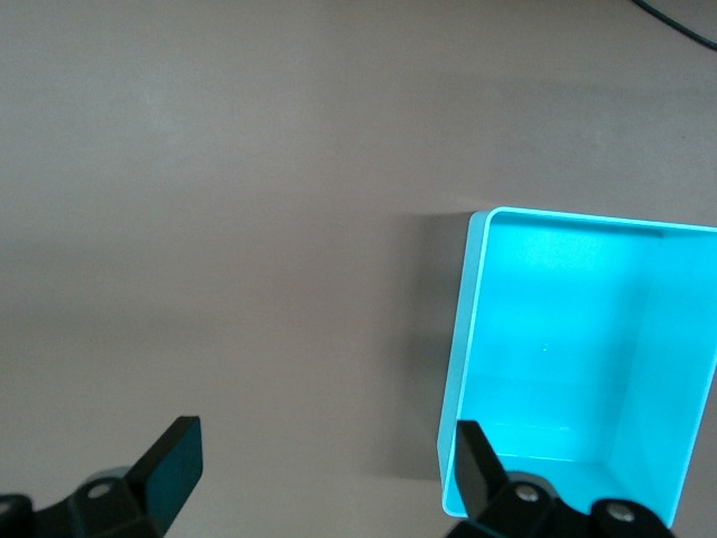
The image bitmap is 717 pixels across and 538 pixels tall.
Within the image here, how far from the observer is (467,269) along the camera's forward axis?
0.467 meters

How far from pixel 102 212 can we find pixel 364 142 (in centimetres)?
30.8

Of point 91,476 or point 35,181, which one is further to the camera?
point 91,476

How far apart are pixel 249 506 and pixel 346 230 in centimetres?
38.5

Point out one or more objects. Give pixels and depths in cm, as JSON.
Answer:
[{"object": "turquoise bin", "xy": [471, 337], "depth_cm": 41.9}]

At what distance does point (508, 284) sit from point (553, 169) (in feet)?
0.448

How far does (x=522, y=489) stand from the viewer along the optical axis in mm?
105

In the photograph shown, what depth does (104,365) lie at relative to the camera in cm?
52.7

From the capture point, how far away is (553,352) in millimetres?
519

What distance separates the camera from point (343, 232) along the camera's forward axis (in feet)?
1.615

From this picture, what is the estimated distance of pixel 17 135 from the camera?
1.557 ft

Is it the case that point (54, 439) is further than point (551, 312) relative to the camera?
Yes

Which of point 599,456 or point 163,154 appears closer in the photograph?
point 163,154

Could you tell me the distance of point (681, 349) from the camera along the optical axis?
455 millimetres

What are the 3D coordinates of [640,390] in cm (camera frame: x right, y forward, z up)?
(33.0, 50.8, -14.2)

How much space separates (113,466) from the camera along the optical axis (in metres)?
0.555

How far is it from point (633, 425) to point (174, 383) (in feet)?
1.831

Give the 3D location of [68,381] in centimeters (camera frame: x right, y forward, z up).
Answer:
(-36.2, 53.2, -13.7)
